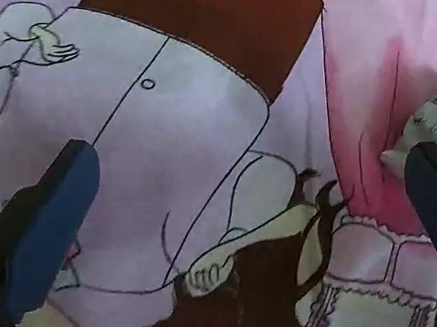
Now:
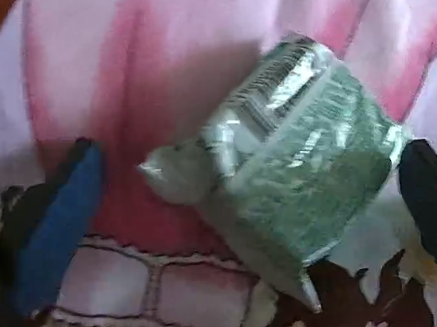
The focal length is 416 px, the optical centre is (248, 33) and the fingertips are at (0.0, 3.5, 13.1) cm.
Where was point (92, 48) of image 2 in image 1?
[372, 73]
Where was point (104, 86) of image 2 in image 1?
[379, 103]
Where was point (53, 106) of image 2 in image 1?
[345, 112]
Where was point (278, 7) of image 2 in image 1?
out of view
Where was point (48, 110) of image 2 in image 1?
[341, 114]
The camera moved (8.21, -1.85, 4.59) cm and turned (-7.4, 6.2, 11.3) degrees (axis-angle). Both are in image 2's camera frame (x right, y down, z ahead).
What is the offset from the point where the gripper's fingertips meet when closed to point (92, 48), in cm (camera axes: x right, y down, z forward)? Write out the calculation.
Match in image 1: (372, 73)
Lens distortion: small
With the camera's turn undone = (372, 73) rotated by (7.4, -6.2, -11.3) degrees = (325, -1)
Shift in x = 325 − 92 = 233 px
Pixels from centre = 325 − 248 = 77 px
Depth = (focal length × move right − pixels from centre × move ahead) ÷ shift = (416 × 8.21 − 77 × 4.59) ÷ 233 = (3415.36 − 353.43) ÷ 233 = 3061.93 ÷ 233 = 13.1 cm
Right of the camera ≈ -5.2 cm
Down from the camera ≈ 0.5 cm
Offset = (right, down, depth) − fingertips = (-5.2, 0.5, 13.1) − (0.0, 3.5, 13.1) = (-5.2, -3.0, 0.0) cm
Would the fingertips close on that exact spot? no
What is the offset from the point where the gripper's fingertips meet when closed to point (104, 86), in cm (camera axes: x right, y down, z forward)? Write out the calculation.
Match in image 1: (379, 103)
Lens distortion: small
With the camera's turn undone = (379, 103) rotated by (7.4, -6.2, -11.3) degrees = (336, 26)
Shift in x = 336 − 104 = 232 px
Pixels from centre = 336 − 248 = 88 px
Depth = (focal length × move right − pixels from centre × move ahead) ÷ shift = (416 × 8.21 − 88 × 4.59) ÷ 232 = (3415.36 − 403.92) ÷ 232 = 3011.44 ÷ 232 = 13.0 cm
Right of the camera ≈ -4.7 cm
Down from the camera ≈ 1.8 cm
Offset = (right, down, depth) − fingertips = (-4.7, 1.8, 13.0) − (0.0, 3.5, 13.1) = (-4.7, -1.7, -0.1) cm
Would the fingertips close on that exact spot? maybe
